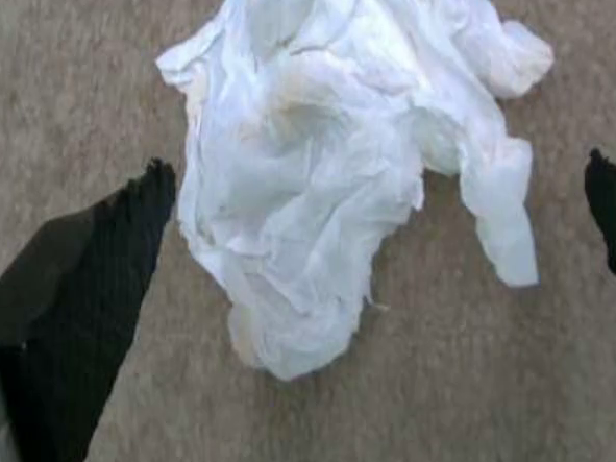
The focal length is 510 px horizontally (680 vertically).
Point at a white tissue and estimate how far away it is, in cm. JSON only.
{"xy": [346, 68], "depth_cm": 13.2}
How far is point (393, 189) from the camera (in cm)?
13.0
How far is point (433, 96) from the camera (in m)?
0.126
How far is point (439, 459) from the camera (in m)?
0.140
